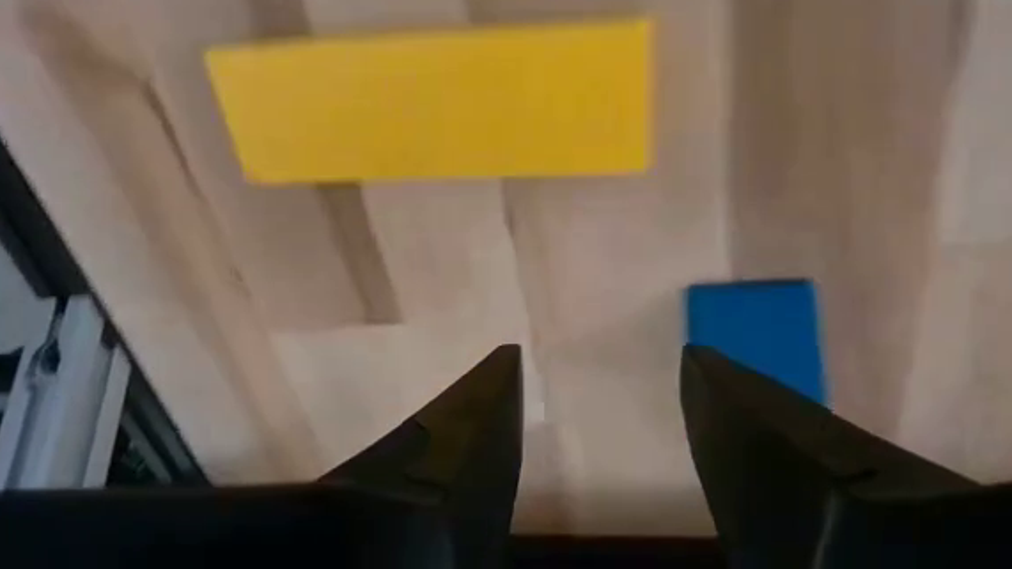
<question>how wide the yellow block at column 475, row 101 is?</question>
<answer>Close to 1.1 in.</answer>
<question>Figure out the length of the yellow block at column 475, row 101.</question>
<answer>Around 3.5 in, longest side.</answer>
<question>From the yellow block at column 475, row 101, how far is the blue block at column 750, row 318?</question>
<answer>It's about 3.1 in.</answer>
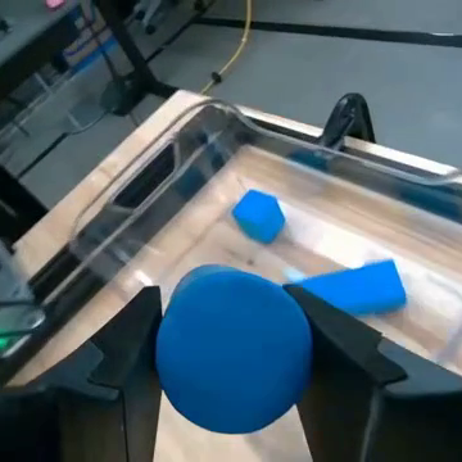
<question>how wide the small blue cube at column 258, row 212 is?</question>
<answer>Close to 1.7 in.</answer>
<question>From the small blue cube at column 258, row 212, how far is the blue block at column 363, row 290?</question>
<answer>It's about 4.2 in.</answer>
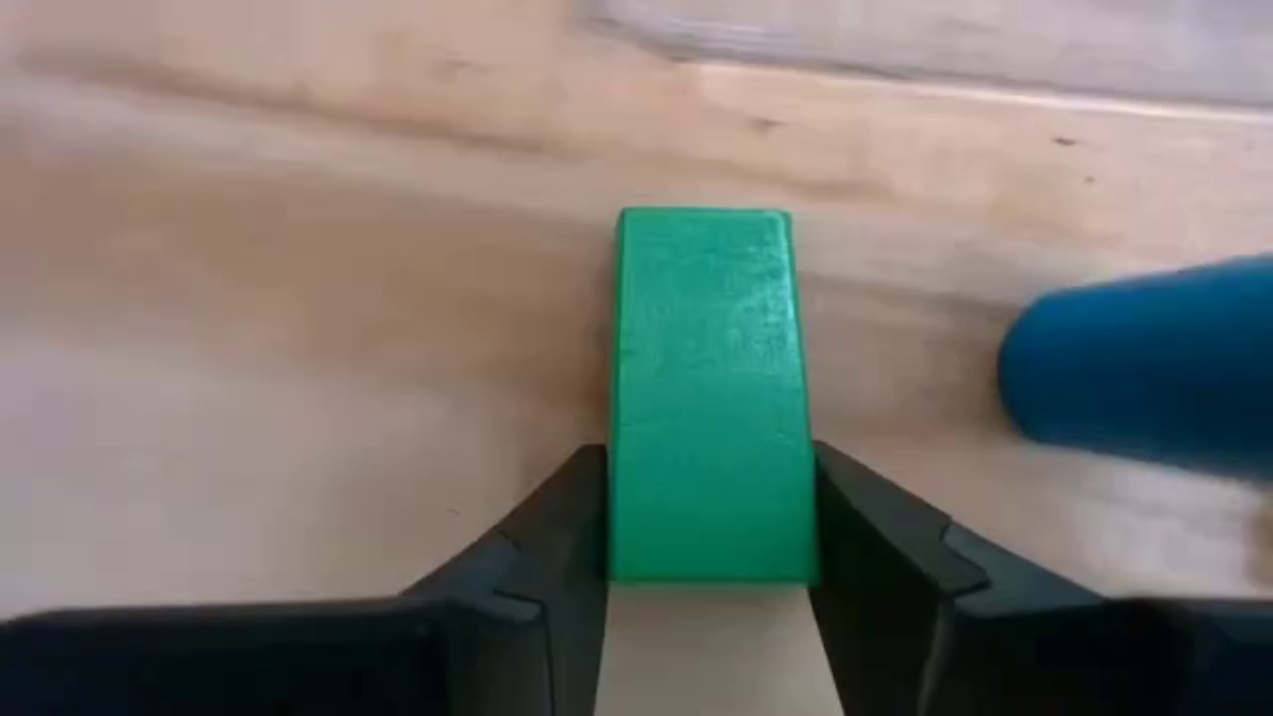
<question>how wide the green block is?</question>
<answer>Close to 1.2 in.</answer>
